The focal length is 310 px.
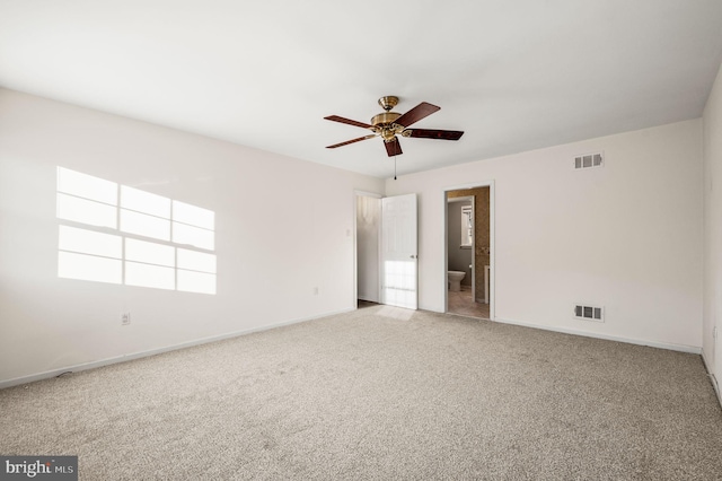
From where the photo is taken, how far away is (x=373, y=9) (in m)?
1.74

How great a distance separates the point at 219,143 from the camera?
154 inches

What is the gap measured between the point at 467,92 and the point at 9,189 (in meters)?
3.94

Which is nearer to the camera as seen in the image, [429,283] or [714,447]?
[714,447]

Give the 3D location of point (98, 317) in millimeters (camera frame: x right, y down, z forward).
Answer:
(-2546, 750, 3035)

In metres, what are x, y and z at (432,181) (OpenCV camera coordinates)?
(1.26, -1.04, 5.52)

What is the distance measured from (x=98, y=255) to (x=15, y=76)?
1.55m

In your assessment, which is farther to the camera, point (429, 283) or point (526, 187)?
point (429, 283)

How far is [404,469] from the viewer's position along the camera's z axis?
1637 mm

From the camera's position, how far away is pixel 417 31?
1.90 metres

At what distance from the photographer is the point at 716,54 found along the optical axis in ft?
7.06

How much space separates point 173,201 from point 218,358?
1.80 m

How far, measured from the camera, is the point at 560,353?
3.32 m

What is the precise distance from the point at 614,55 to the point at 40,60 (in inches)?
159

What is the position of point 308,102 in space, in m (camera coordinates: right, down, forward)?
(-0.48, -1.27, 2.87)

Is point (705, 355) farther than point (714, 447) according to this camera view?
Yes

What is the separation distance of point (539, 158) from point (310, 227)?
345cm

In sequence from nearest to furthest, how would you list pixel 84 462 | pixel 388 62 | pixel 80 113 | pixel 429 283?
pixel 84 462, pixel 388 62, pixel 80 113, pixel 429 283

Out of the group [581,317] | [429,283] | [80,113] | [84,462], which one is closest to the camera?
[84,462]

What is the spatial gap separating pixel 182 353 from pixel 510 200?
15.4 feet

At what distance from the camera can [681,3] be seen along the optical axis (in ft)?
5.54

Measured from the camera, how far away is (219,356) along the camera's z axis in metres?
3.33

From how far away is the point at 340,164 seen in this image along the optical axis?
201 inches
